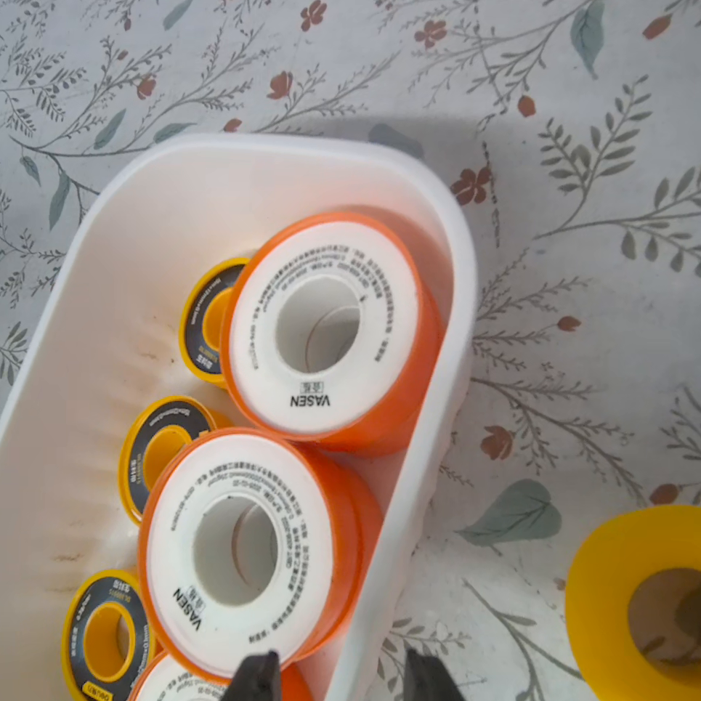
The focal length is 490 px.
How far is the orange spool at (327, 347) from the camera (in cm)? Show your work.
True size ≈ 7.2 cm
Edges: (305, 442), (359, 214)
Size in pixels = √((359 - 305)² + (442 - 214)²) = 234 px
Distance from the camera = focal length × true size / size in pixels = 490 × 7.2 / 234 = 15.1 cm
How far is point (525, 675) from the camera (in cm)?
15.9
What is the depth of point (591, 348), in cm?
17.1
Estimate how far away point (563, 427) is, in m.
0.170
